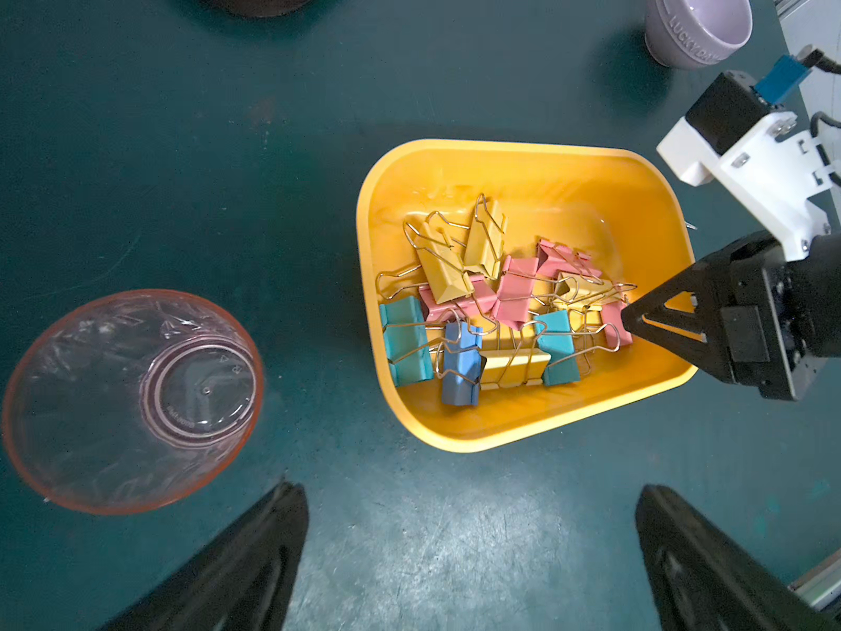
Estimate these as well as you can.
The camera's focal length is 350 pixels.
Would moving the gripper 8.4 centimetres in its pointing direction leave it still before the storage box near (518, 158)? Yes
is the storage box near (518, 158) on the gripper's right side Yes
